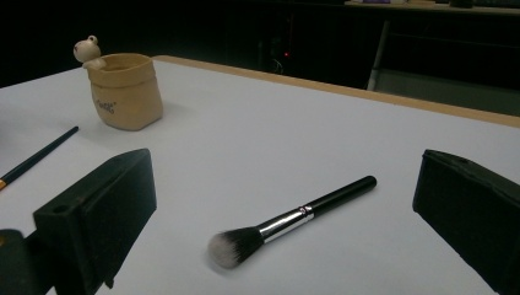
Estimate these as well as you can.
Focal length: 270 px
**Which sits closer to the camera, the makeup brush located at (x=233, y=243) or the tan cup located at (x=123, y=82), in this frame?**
makeup brush

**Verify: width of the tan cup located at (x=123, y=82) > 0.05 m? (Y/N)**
Y

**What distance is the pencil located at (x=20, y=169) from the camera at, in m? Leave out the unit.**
0.262

